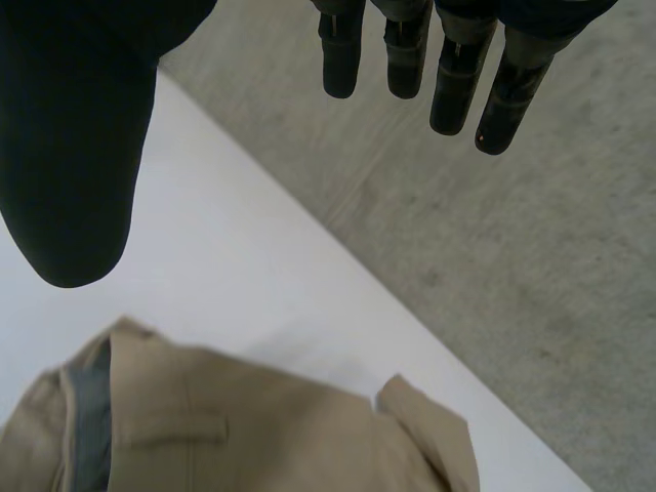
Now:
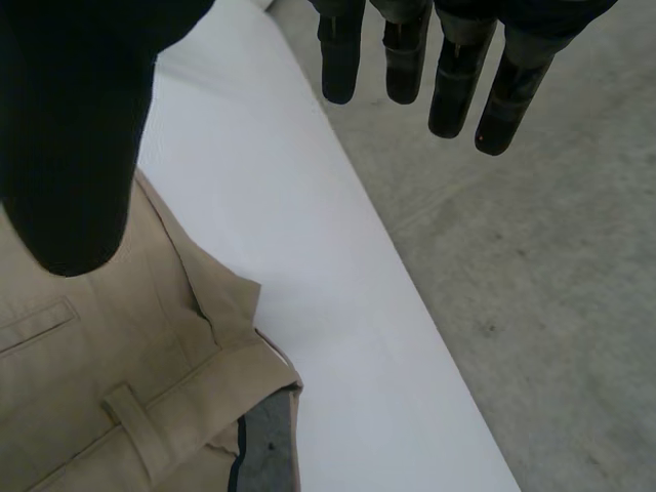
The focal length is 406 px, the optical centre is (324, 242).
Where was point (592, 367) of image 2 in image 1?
[519, 278]
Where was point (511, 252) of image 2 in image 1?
[428, 208]
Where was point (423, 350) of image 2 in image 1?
[384, 314]
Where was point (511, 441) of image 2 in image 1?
[481, 364]
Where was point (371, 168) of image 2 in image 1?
[291, 175]
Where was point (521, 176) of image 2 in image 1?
[414, 143]
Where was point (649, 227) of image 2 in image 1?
[521, 152]
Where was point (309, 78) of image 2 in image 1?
[211, 113]
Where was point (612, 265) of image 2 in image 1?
[506, 192]
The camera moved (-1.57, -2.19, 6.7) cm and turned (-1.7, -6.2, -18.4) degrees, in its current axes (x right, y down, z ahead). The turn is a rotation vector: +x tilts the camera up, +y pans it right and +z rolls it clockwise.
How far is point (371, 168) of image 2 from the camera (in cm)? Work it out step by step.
Same point in image 1: (291, 175)
Lens distortion: small
With the camera's turn undone = (291, 175) rotated by (1.7, 6.2, 18.4) degrees = (359, 163)
Parallax in x = 359 - 371 = -12 px
Pixels from centre = 359 - 324 = 35 px
Depth = (focal length × move right - pixels from centre × move ahead) / parallax = (406 × (-1.57) - 35 × 6.7) / (-12) = (-637.42 - 234.5) / (-12) = -871.92 / (-12) = 72.7 cm
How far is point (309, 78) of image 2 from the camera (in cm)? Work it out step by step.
Same point in image 1: (211, 113)
Lens distortion: small
With the camera's turn undone = (211, 113) rotated by (1.7, 6.2, 18.4) degrees = (303, 80)
Parallax in x = 303 - 309 = -6 px, too small to triangulate
Estimated depth ≈ 81.1 cm
